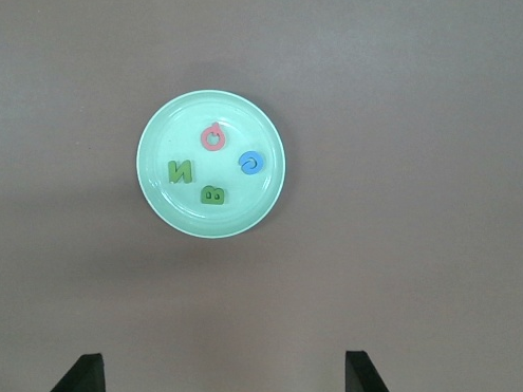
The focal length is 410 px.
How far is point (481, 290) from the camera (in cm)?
60.3
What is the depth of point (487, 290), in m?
0.603
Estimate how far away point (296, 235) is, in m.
0.590
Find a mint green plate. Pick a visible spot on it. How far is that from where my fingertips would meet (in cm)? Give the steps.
Where the fingertips would meet: pixel (224, 359), depth ≈ 16.4 cm
Mint green plate: pixel (210, 153), depth ≈ 56.1 cm
Forward = object depth - fingertip depth = 56.1 - 16.4 = 39.7 cm
Right of the fingertips ≈ -4.5 cm
Down from the fingertips ≈ -13.8 cm
Distance = √(forward² + right² + down²) = √(39.7² + (-4.5)² + (-13.8)²) = 42.3 cm
